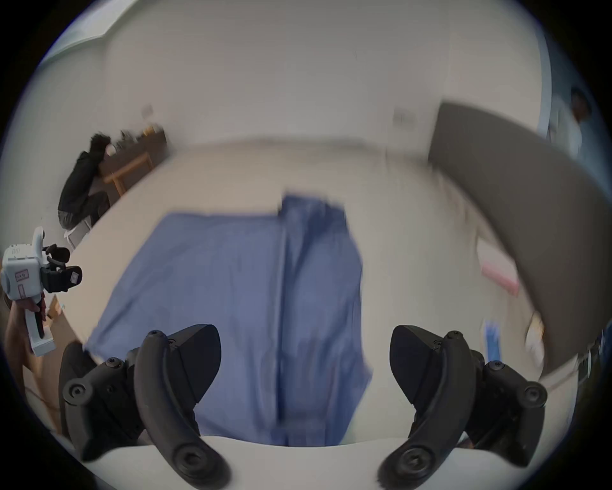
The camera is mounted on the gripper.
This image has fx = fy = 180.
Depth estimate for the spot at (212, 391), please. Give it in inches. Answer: 8.7 in.
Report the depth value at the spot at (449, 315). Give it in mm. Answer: 323 mm.
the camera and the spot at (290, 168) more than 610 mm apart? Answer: Yes.
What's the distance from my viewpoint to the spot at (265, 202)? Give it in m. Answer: 0.601 m.
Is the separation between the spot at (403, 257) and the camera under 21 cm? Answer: No.
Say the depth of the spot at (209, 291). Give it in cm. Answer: 35.6 cm.
